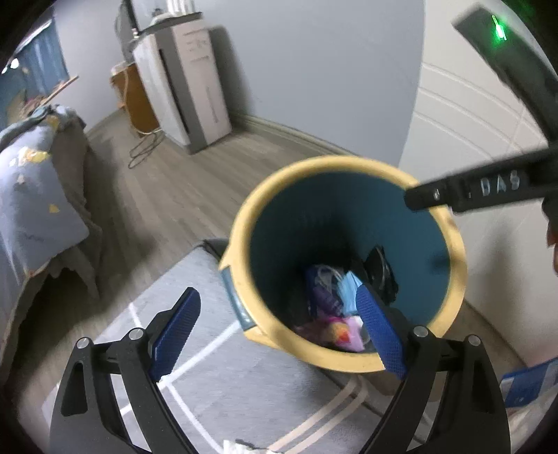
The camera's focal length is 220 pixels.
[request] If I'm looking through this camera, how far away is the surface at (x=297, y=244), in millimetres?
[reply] Around 351 millimetres
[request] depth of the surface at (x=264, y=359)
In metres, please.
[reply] Around 0.169 metres
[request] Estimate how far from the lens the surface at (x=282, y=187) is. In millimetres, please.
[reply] Around 264 millimetres
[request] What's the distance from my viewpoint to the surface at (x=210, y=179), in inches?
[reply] Around 27.7 inches
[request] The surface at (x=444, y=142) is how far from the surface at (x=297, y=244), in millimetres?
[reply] Around 300 millimetres
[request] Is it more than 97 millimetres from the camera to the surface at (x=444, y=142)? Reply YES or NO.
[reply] YES
